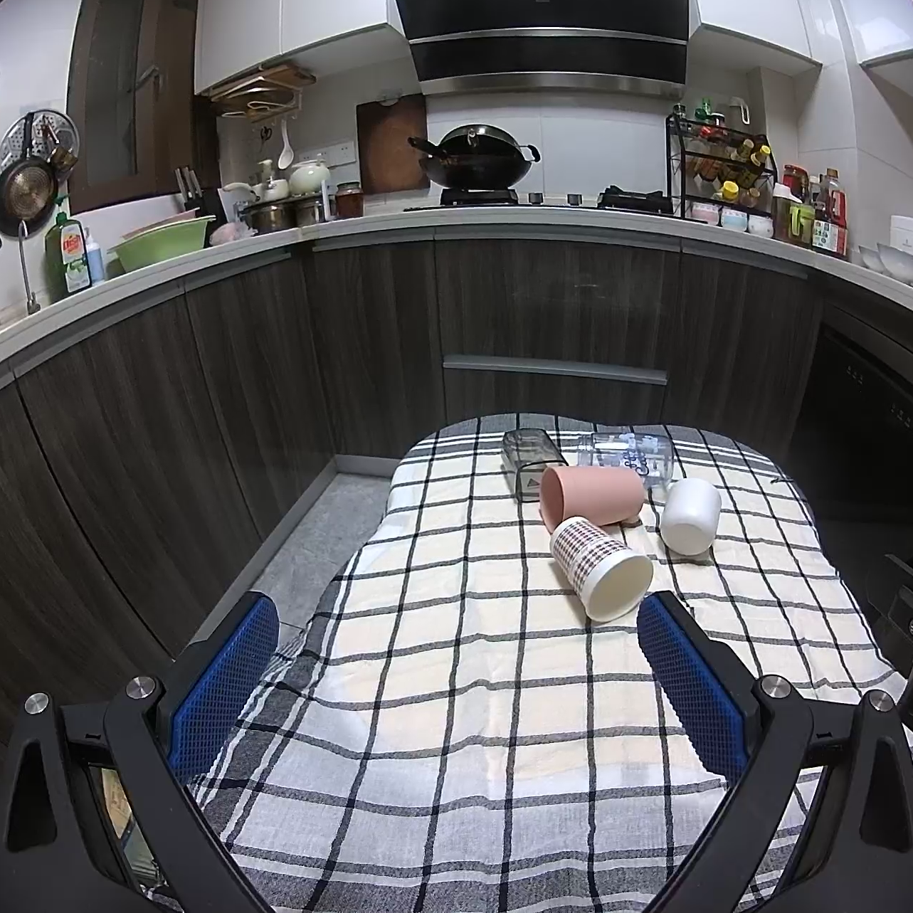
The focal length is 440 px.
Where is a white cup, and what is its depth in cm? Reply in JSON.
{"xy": [689, 519], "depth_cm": 40.1}
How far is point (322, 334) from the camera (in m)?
1.17
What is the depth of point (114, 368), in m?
0.55
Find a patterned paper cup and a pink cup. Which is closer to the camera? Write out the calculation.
Patterned paper cup: at (610, 577), depth ≈ 34.4 cm
Pink cup: at (598, 493), depth ≈ 44.5 cm
Compare the depths: 34.4 < 44.5
Closer to the camera: patterned paper cup
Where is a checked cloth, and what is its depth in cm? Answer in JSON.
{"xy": [452, 741], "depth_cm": 28.3}
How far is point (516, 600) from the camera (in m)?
0.40
